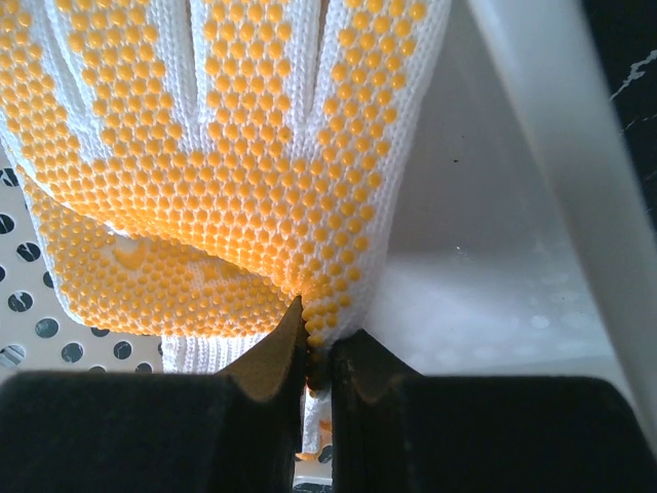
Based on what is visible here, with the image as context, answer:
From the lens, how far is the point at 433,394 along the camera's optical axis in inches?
1.25

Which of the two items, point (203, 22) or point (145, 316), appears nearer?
point (203, 22)

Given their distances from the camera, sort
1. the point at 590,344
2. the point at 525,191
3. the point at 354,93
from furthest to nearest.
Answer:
the point at 590,344
the point at 525,191
the point at 354,93

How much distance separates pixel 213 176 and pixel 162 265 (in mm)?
51

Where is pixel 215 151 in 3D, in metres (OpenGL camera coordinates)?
(-0.028, 0.025, -0.100)

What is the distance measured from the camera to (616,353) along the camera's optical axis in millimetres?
131

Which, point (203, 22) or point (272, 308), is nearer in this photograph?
point (203, 22)

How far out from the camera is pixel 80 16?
92mm

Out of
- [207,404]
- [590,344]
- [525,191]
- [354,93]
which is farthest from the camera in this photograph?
[590,344]

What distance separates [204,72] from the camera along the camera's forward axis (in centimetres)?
9.1

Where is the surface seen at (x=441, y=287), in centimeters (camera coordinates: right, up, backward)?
(4.0, -1.3, -14.3)

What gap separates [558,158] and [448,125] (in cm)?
3.0

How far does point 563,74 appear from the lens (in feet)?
0.308

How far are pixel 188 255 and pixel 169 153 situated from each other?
4.5 centimetres

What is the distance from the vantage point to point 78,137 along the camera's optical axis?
0.347 feet

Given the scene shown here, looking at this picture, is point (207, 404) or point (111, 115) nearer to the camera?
point (207, 404)

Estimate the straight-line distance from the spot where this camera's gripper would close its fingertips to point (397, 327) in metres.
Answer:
0.034

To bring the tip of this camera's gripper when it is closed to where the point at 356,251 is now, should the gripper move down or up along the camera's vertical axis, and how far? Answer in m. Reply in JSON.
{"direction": "up", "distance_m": 0.020}

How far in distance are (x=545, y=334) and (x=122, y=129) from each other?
0.145 m

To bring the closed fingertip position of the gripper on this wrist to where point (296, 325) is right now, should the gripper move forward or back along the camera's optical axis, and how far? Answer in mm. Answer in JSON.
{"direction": "back", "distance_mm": 41}

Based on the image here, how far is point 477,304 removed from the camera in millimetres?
142

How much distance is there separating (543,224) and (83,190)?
0.132 metres

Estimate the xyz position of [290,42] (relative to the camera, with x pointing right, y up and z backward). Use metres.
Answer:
(-0.008, 0.044, -0.084)

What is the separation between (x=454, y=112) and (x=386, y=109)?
33 mm

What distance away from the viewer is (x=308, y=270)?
10.3cm

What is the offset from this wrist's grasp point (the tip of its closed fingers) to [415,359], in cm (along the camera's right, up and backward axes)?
(3.9, -2.6, -2.0)

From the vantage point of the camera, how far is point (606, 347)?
0.432 feet
